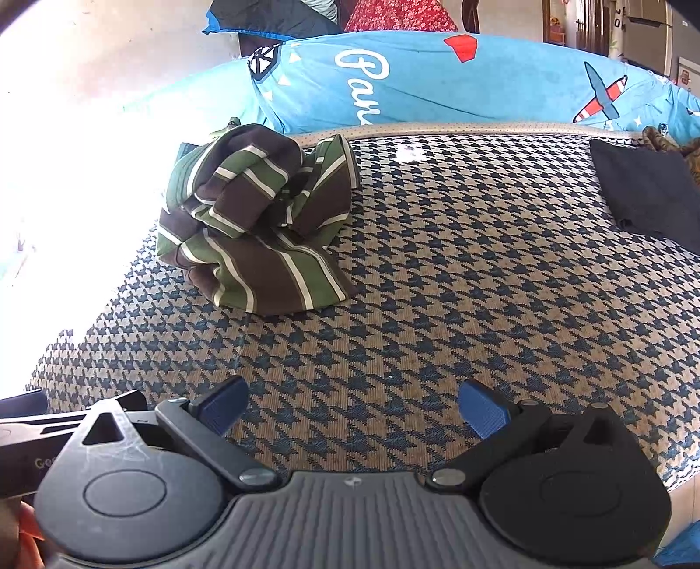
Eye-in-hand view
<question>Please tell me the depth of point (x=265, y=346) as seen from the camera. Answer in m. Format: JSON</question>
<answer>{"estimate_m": 0.246}</answer>
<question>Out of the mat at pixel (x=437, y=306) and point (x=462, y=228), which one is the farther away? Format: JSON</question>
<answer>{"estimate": "point (x=462, y=228)"}</answer>
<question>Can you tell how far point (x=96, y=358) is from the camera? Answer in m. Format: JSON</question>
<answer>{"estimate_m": 0.261}</answer>
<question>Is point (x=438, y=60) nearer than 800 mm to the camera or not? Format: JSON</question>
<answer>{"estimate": true}</answer>
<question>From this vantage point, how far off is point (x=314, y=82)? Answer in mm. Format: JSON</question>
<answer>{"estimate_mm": 430}</answer>
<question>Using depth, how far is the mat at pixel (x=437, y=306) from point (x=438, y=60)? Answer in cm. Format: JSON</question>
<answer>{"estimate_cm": 43.1}</answer>
